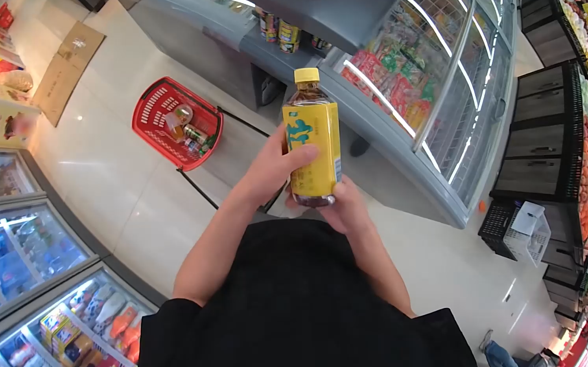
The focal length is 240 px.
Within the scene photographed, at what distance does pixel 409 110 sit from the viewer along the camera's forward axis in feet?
3.85

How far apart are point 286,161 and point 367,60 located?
1028 millimetres

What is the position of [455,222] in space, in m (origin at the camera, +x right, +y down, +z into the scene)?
(0.601, 0.153, 0.745)

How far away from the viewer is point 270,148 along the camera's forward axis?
0.30 m

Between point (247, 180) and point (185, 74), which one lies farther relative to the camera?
point (185, 74)

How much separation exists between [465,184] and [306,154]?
0.82 m

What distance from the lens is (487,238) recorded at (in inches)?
61.67

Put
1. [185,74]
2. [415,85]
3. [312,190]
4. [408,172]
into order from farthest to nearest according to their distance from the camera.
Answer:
[185,74], [415,85], [408,172], [312,190]

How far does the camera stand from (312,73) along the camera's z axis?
10.67 inches

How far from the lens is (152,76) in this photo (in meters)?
1.38

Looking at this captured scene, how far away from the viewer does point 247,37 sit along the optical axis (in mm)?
539

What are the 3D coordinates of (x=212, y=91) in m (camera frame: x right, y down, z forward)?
(-0.453, -0.507, 1.215)

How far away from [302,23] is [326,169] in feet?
0.84

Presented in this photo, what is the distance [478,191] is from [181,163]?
1264mm

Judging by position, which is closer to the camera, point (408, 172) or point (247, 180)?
point (247, 180)

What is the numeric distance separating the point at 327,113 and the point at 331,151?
1.76 inches

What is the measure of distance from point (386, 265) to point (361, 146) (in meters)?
1.03

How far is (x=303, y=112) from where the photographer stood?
0.27 m

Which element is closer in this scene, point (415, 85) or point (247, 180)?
point (247, 180)

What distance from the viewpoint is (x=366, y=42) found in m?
0.32

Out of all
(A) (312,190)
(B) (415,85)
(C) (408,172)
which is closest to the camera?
(A) (312,190)

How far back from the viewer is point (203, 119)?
4.381 ft

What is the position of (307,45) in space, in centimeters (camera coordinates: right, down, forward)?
(3.6, -33.9, 52.8)
